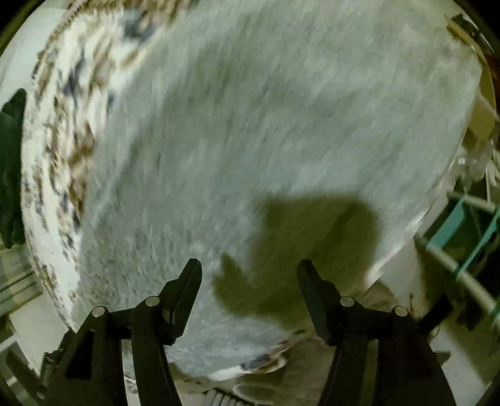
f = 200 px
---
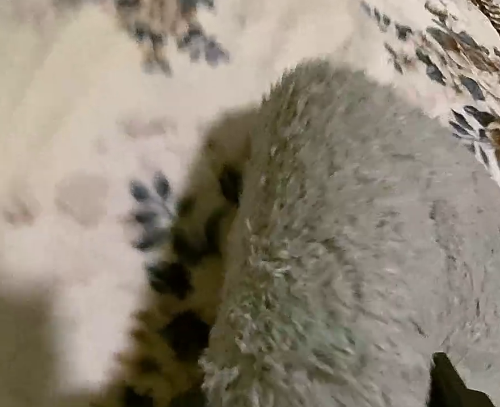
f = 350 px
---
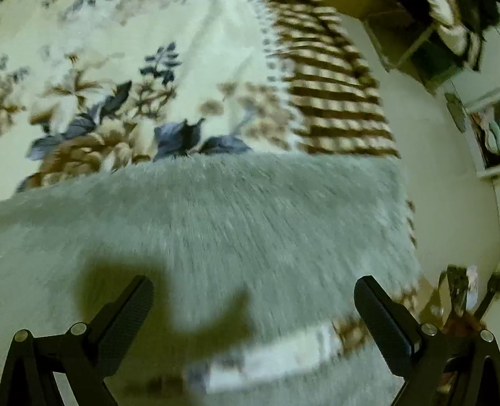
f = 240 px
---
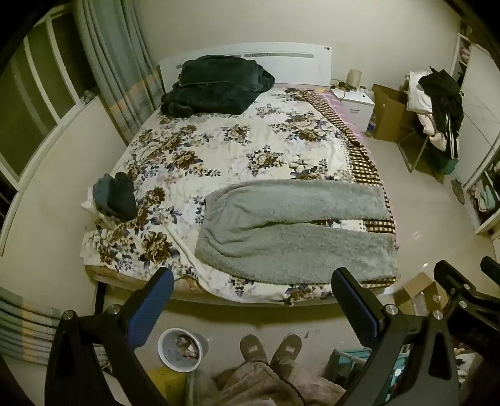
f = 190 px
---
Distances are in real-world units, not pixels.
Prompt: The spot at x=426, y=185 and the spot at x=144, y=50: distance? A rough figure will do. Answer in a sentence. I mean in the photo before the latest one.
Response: That's roughly 1.34 metres.

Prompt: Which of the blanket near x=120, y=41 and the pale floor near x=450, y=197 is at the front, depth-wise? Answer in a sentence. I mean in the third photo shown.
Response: The closer one is the blanket.

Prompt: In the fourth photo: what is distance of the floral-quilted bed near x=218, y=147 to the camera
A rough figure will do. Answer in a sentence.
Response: It's about 1.08 metres away.

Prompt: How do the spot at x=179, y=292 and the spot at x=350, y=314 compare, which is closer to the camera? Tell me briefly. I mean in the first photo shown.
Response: Going with the spot at x=350, y=314.

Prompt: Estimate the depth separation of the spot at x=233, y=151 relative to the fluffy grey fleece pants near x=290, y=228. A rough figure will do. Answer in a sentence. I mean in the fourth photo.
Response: The spot at x=233, y=151 is 0.27 metres farther back.

